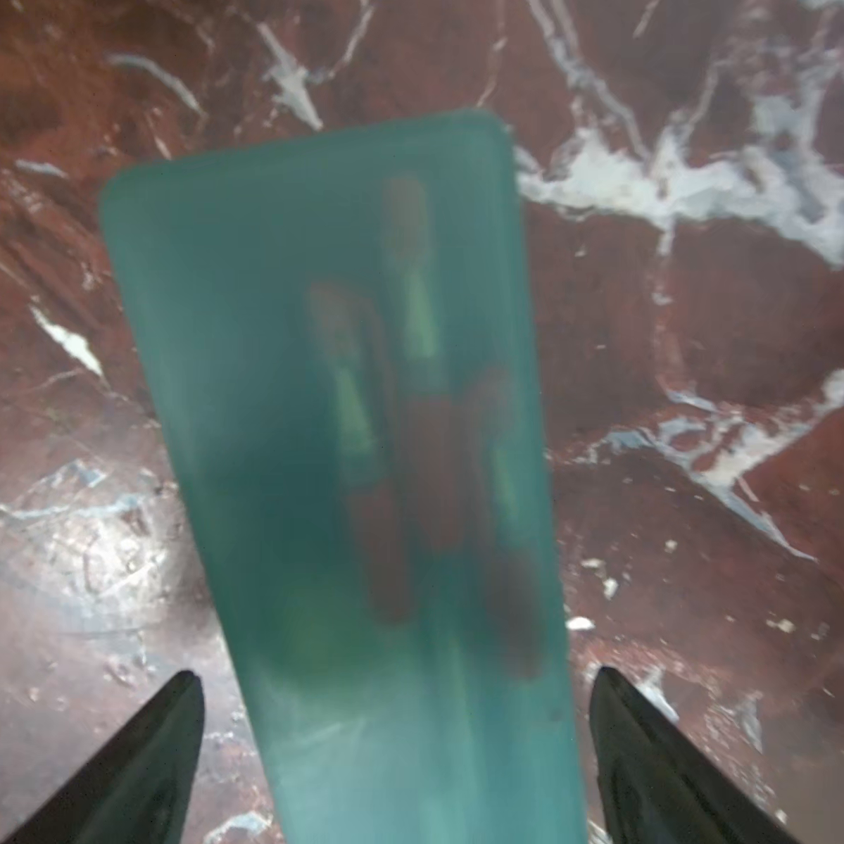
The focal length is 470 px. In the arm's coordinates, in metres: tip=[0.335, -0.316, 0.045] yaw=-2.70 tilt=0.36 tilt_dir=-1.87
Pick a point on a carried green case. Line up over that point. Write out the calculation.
Carried green case: pixel (322, 271)
Where the gripper would land: (388, 665)
Error right in the picture ≈ -0.012 m
Error up in the picture ≈ 0.075 m
Picture right, in the arm's axes = (cos(yaw), sin(yaw)) = (cos(-2.70), sin(-2.70)) = (-0.904, -0.427)
Picture up, in the arm's axes = (-sin(yaw), cos(yaw)) = (0.427, -0.904)
Move = error right × picture right + error up × picture up = -0.012 × (-0.904, -0.427) + 0.075 × (0.427, -0.904) = (0.043, -0.063) m
New position = tip + move = (0.335, -0.316) + (0.043, -0.063) = (0.378, -0.379) m
Distance to move = √(0.043² + (-0.063)²) = 0.076 m
Lined up before moving (within 0.02 m)? 0.076 ≥ 0.02, so no
